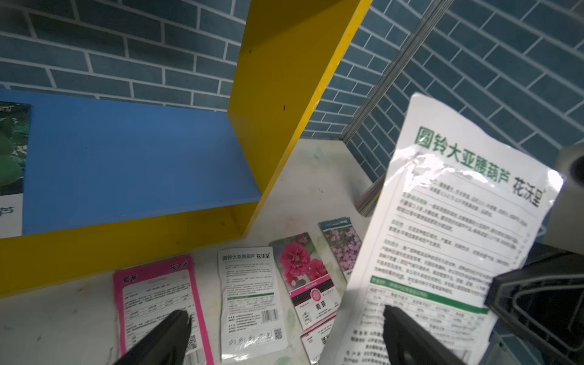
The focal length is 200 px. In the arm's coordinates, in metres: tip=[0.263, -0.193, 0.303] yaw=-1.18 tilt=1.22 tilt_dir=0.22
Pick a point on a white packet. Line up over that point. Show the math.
White packet: at (252, 320)
Spot straight below the gripper: (202, 361)
Gap right in the image ≈ 0.069 m
Gap up in the image ≈ 0.056 m
Image right, in the arm's axes = (cos(yaw), sin(yaw)) = (cos(-1.18), sin(-1.18)) = (0.381, -0.925)
Image up, in the arm's axes = (-sin(yaw), cos(yaw)) = (0.925, 0.381)
Move = gap right · image right + gap up · image up = 0.069 · (0.381, -0.925) + 0.056 · (0.925, 0.381) = (0.078, -0.042) m
Goal = tip + move = (0.263, -0.193) + (0.078, -0.042) = (0.341, -0.235) m
Distance to move = √(0.078² + (-0.042)²) = 0.089 m
Lined up before the move (within 0.02 m)? 0.089 ≥ 0.02, so no
